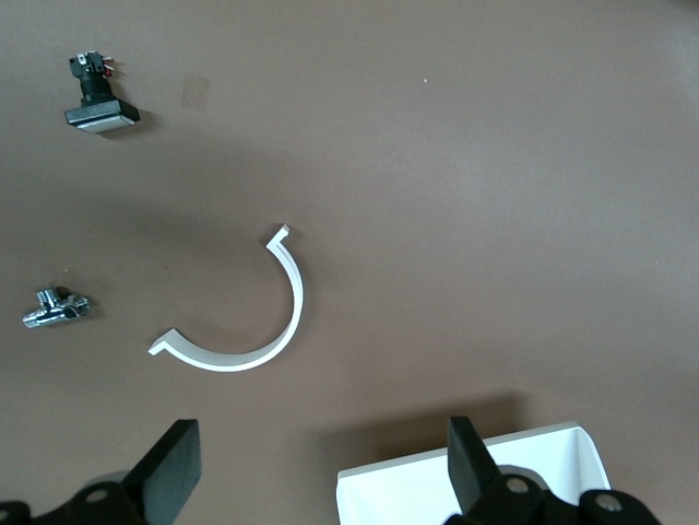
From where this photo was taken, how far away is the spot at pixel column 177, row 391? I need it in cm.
around 47.2 cm
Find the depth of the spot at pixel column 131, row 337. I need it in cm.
around 45.3 cm
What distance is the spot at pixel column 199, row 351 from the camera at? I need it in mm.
around 455 mm
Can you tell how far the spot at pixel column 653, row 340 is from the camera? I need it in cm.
around 48.9 cm
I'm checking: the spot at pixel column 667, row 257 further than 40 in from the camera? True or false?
false
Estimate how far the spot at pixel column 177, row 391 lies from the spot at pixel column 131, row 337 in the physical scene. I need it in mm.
around 78 mm
